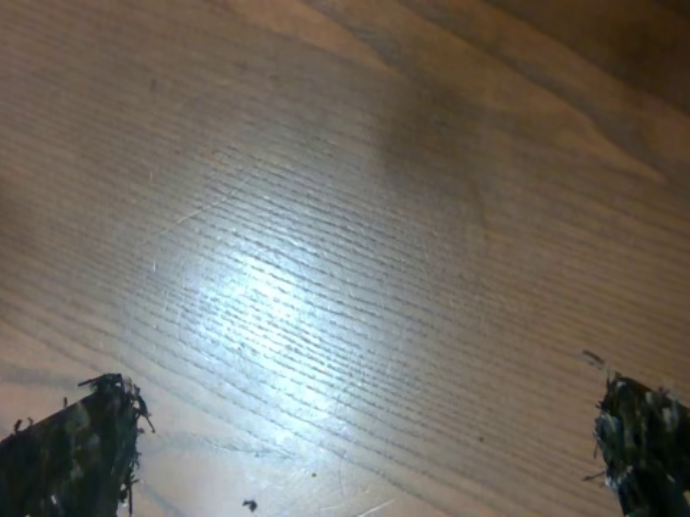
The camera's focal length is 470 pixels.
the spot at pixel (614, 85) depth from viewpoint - 16.2 centimeters
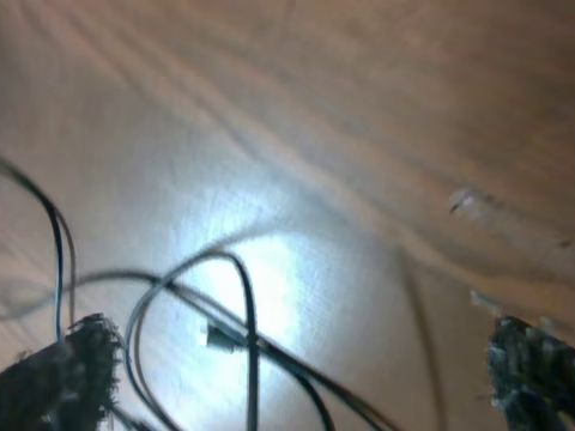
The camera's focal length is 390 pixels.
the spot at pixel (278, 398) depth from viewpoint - 27.4 centimeters
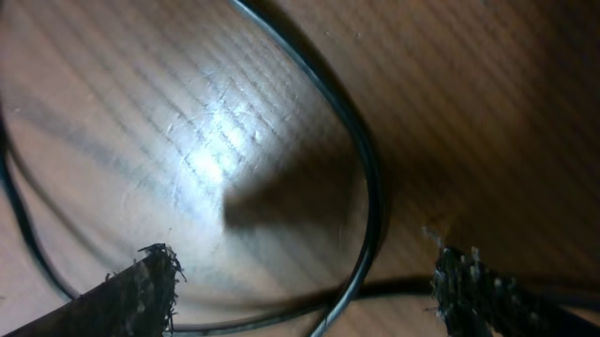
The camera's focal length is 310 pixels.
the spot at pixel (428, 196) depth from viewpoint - 9.8 centimeters
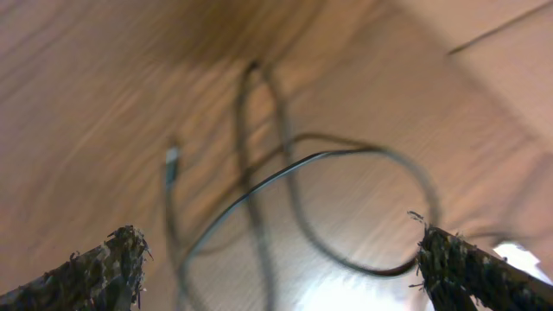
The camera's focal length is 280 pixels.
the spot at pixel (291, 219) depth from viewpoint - 24.5 centimeters
